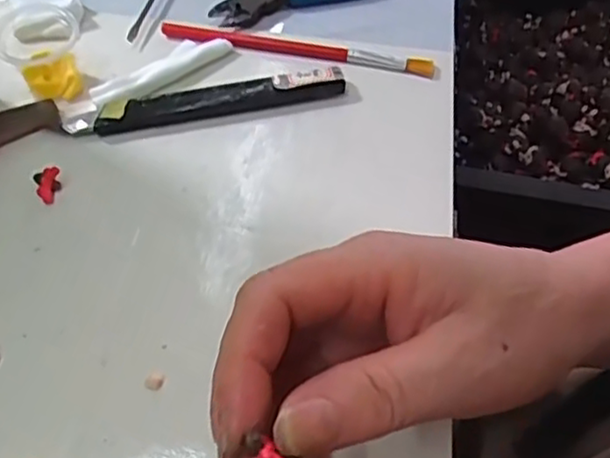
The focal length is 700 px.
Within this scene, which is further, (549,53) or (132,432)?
(549,53)

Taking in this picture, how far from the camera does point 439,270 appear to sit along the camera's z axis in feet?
0.697

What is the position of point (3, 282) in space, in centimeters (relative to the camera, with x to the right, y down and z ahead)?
(-12.1, 2.2, 28.5)

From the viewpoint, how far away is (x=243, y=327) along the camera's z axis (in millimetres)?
195

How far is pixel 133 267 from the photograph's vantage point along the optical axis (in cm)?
29.3

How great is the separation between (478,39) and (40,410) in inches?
25.95

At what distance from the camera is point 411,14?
39.4cm

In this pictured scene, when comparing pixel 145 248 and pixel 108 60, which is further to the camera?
pixel 108 60

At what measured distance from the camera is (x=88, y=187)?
0.313 m

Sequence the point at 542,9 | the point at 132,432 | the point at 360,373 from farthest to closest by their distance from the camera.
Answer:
the point at 542,9
the point at 132,432
the point at 360,373

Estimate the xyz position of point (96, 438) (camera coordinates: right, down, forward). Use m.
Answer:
(-0.073, 0.073, 0.249)

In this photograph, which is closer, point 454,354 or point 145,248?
point 454,354

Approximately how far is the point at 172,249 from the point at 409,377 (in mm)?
139

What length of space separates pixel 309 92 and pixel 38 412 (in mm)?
186

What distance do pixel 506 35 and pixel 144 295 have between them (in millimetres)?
621

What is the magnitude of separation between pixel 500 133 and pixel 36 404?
21.49 inches

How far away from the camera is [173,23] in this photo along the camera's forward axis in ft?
1.220

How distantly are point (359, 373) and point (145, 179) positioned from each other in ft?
0.536

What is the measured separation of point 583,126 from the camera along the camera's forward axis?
0.663m

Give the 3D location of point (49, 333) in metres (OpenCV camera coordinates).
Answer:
(-0.098, 0.040, 0.273)

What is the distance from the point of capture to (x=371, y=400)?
0.628 feet

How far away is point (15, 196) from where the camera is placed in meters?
0.310

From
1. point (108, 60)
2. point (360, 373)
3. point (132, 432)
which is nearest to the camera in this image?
point (360, 373)
